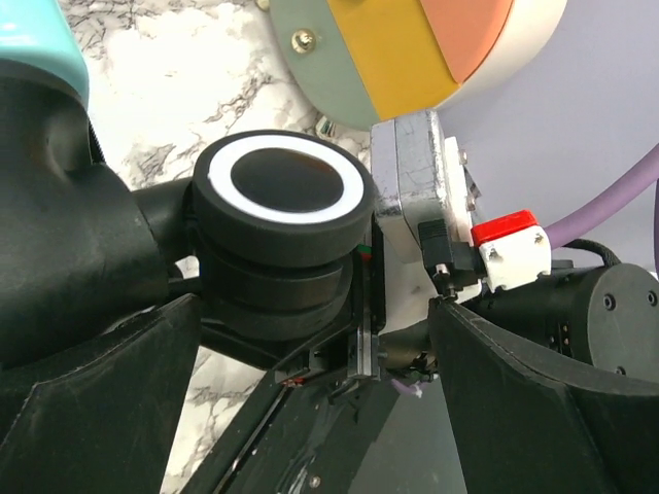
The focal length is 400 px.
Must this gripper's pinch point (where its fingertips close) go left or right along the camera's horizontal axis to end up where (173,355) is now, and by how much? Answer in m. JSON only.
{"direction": "left", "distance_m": 0.042}

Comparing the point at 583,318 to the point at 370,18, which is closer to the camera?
the point at 583,318

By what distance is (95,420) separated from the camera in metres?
0.082

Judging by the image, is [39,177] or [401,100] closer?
[39,177]

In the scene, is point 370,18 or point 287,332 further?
point 370,18

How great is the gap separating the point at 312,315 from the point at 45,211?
8.1cm

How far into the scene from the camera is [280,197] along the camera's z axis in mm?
115

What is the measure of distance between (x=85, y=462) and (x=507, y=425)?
0.282 feet

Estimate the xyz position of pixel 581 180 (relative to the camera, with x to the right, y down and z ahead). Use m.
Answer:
(0.330, -0.094, 0.529)

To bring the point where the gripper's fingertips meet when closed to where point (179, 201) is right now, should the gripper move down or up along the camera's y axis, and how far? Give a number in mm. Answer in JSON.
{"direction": "up", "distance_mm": 34}

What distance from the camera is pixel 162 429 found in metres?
0.114

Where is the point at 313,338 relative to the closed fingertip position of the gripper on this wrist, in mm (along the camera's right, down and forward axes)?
(-2, 20, 33)

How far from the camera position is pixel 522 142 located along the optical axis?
546mm

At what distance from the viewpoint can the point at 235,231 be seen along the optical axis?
10.7 cm

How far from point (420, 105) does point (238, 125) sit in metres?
0.177

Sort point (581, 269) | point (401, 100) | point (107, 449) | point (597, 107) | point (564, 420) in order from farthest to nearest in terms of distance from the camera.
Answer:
point (597, 107) > point (401, 100) > point (581, 269) > point (107, 449) > point (564, 420)

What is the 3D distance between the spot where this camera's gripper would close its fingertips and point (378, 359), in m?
0.040

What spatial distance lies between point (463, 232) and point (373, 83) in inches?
11.30

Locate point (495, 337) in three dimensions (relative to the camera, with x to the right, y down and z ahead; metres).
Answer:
(0.040, 0.021, 0.098)

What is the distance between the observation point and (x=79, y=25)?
0.319 metres

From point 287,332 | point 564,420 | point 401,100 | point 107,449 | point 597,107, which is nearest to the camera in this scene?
point 564,420

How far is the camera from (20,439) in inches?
2.48

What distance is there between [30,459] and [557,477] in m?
0.088

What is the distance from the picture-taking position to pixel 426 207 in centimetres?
12.1

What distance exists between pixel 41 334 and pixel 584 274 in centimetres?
18.1

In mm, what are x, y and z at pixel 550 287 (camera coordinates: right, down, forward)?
(90, 15, 164)

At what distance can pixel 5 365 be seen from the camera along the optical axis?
92 mm
